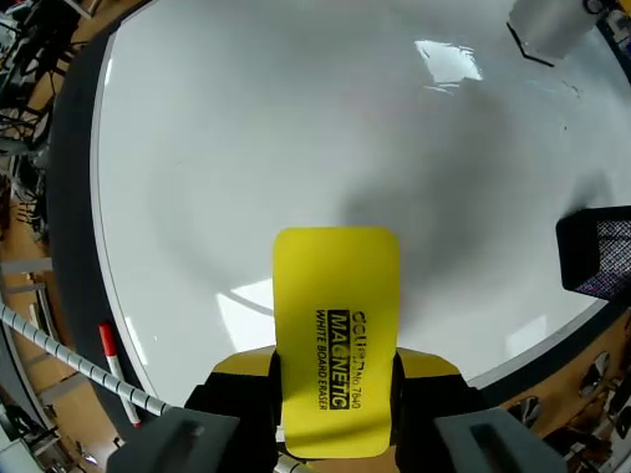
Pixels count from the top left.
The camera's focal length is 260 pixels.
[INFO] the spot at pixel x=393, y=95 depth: 0.18 metres
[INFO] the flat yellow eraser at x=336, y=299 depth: 0.09 metres
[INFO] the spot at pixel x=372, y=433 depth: 0.08 metres
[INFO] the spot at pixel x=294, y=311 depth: 0.09 metres
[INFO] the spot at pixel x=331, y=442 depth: 0.08 metres
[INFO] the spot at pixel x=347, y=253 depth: 0.09 metres
